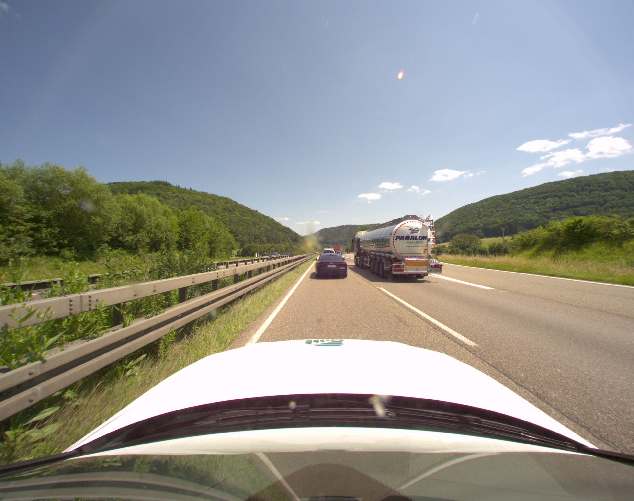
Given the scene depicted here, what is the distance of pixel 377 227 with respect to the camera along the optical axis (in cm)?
1788

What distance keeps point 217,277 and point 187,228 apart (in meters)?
47.3

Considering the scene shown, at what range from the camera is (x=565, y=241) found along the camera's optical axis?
1115 inches

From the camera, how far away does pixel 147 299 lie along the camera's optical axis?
133 inches

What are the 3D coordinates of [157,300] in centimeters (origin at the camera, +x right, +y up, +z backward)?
(-265, -82, -383)

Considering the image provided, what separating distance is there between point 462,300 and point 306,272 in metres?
11.2

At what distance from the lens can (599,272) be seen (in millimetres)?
12006

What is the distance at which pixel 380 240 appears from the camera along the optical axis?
14406 mm

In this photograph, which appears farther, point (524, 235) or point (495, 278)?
point (524, 235)

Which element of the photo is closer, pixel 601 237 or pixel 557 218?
pixel 601 237

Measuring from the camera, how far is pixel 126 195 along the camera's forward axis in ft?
112

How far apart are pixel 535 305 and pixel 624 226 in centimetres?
2917

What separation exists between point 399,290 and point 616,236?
30208mm

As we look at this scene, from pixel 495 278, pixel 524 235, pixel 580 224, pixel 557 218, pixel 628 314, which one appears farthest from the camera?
pixel 524 235

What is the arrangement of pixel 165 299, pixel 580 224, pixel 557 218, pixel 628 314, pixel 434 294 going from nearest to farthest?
pixel 165 299
pixel 628 314
pixel 434 294
pixel 580 224
pixel 557 218

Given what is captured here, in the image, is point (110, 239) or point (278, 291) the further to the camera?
point (110, 239)

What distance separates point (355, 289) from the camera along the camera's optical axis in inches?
371

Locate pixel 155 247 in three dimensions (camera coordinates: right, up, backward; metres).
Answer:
(-26.94, 0.24, -38.48)

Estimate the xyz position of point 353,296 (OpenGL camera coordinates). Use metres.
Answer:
(1.08, -1.57, -7.93)

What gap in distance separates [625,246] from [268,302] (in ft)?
109

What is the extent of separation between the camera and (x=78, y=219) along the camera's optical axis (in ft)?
87.5

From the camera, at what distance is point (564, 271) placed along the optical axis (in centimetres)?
1373

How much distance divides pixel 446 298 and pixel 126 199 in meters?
42.3
